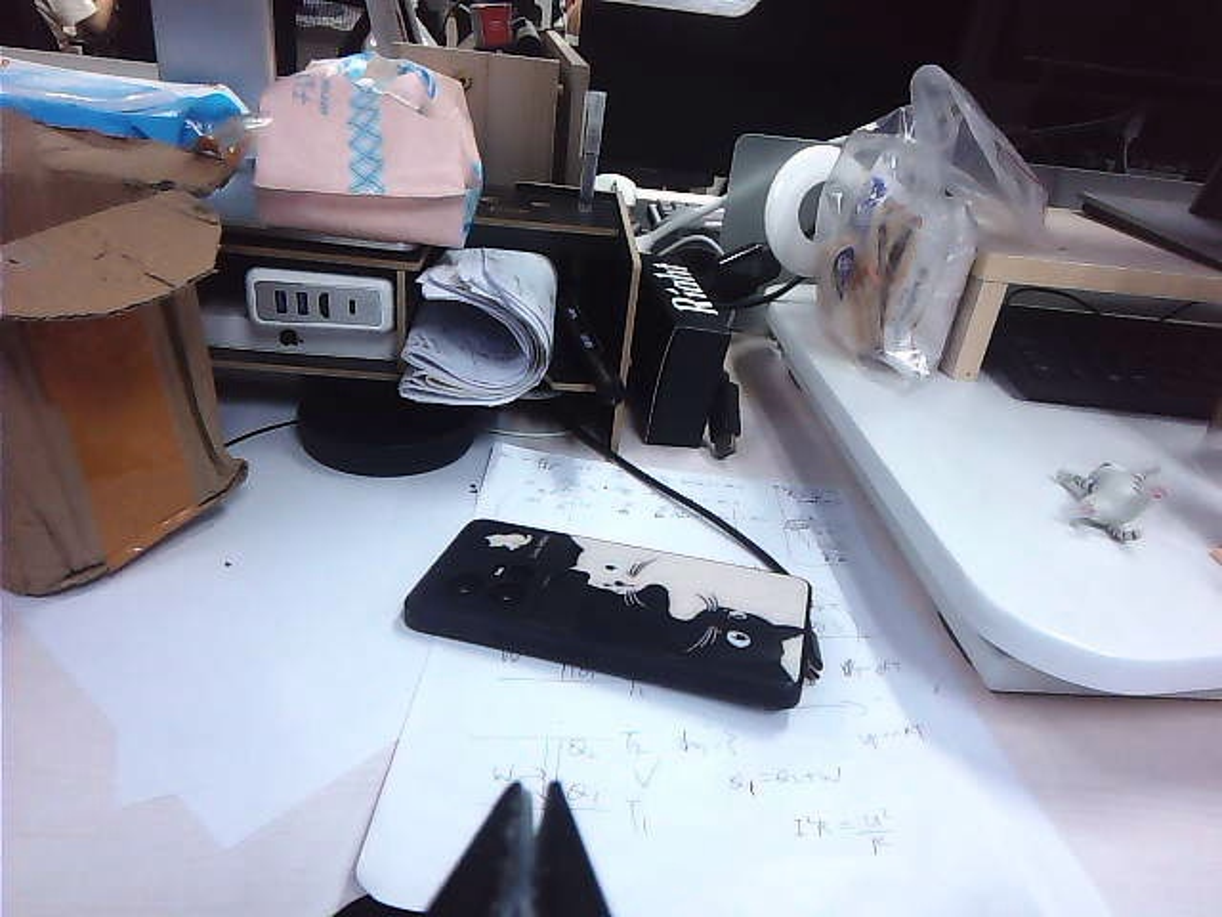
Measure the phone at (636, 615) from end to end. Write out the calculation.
Real size ≈ 17.0 cm
Edges: (425, 575), (817, 650)
Size in pixels = sqrt((817 - 425)^2 + (650 - 575)^2) = 399 px
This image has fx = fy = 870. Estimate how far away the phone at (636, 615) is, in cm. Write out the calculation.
Depth = focal length * real size / size in pixels = 870 * 17.0 / 399 = 37.1 cm
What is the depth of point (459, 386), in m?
0.468
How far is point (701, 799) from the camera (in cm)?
30.3
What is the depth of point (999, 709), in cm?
36.4
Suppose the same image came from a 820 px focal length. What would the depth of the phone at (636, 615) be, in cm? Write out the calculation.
Depth = focal length * real size / size in pixels = 820 * 17.0 / 399 = 34.9 cm
